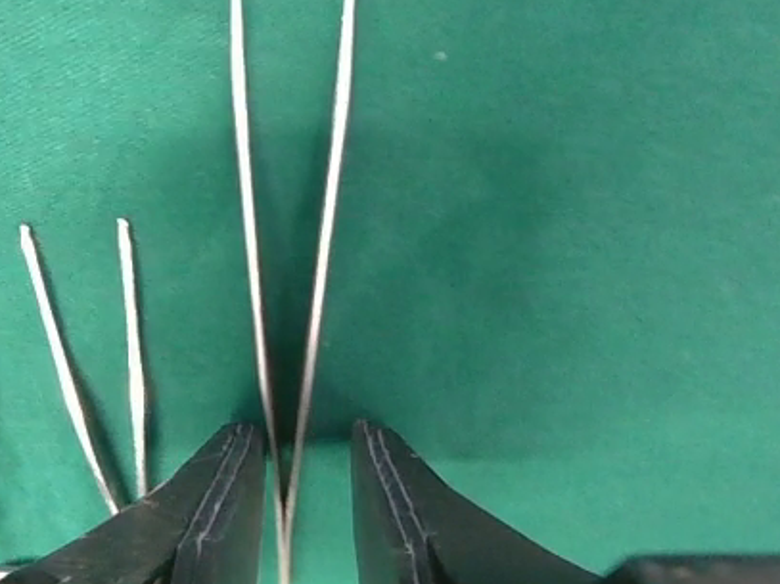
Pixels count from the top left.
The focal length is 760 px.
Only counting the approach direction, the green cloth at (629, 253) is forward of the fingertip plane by 0.9 cm.
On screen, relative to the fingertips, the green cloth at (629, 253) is higher.
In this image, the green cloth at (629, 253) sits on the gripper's right.
